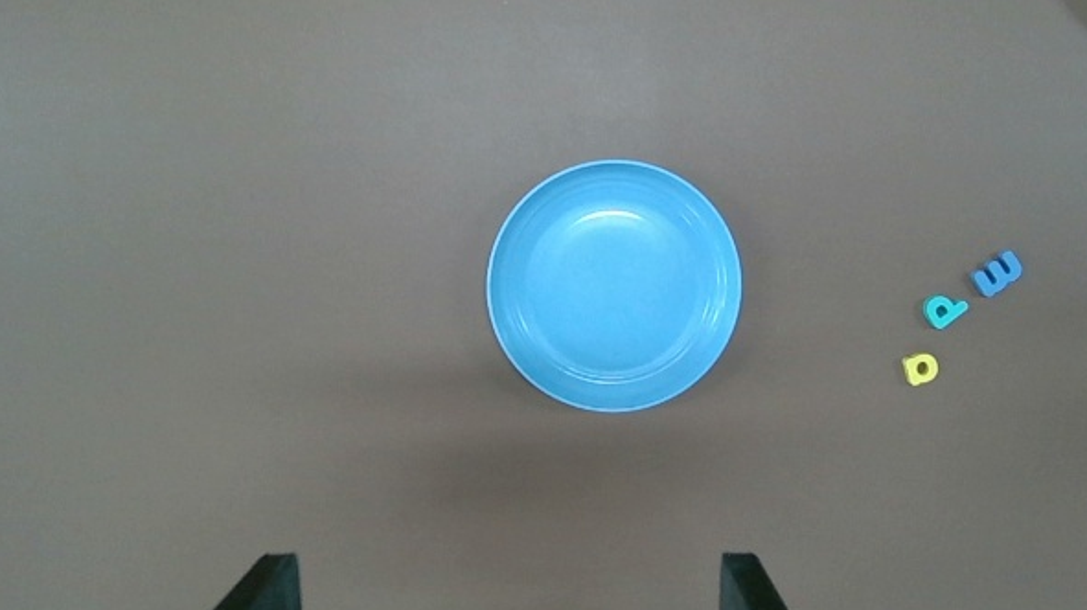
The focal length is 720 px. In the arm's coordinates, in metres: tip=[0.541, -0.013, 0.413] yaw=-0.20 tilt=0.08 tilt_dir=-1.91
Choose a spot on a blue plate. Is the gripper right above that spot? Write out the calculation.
Blue plate: pixel (615, 265)
Going straight down, the gripper lands at: (549, 294)
Error right in the image: about 0.053 m
Error up in the image: about 0.022 m
Image right, in the arm's axes = (cos(yaw), sin(yaw)) = (cos(-0.20), sin(-0.20)) = (0.980, -0.199)
Image up, in the arm's axes = (-sin(yaw), cos(yaw)) = (0.199, 0.980)
Move = error right * image right + error up * image up = 0.053 * (0.980, -0.199) + 0.022 * (0.199, 0.980) = (0.056, 0.011) m
New position = tip + move = (0.541, -0.013) + (0.056, 0.011) = (0.597, -0.002) m
Distance to move = sqrt(0.056^2 + 0.011^2) = 0.057 m
Lined up (within 0.02 m)? 0.057 >= 0.02, so no
